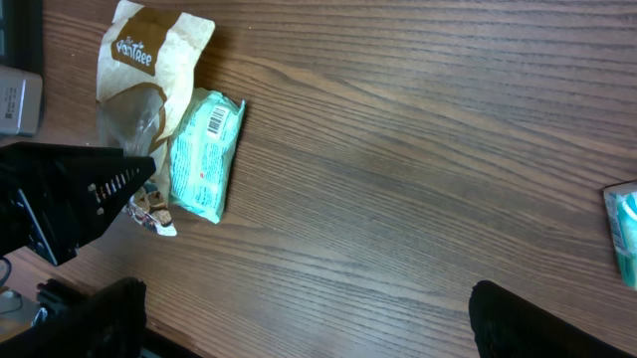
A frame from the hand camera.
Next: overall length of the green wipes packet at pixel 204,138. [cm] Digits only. 12.5
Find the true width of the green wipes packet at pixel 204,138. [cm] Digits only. 6.3
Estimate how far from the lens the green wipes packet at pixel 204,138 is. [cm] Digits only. 31.1
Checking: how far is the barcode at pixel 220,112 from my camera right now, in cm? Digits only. 30.3
